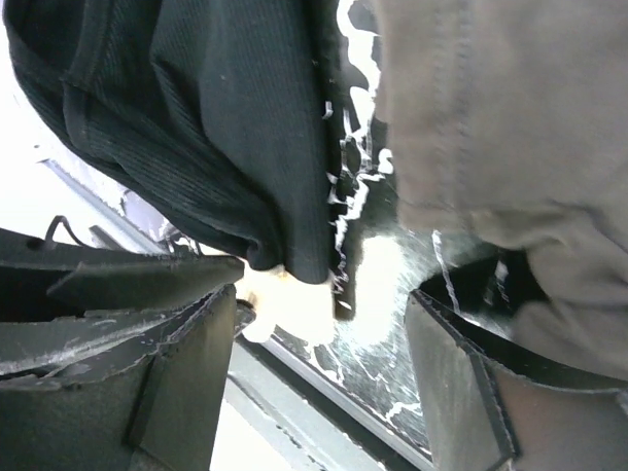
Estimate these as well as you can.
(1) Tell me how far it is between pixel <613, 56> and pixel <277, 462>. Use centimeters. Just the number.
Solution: 39.2
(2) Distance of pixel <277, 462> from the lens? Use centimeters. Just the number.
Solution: 36.7
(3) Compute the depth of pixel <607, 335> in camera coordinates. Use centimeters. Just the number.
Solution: 9.1
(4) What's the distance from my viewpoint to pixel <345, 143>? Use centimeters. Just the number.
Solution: 14.0
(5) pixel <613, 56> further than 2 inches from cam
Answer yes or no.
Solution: yes
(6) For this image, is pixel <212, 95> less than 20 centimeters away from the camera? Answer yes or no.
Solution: yes
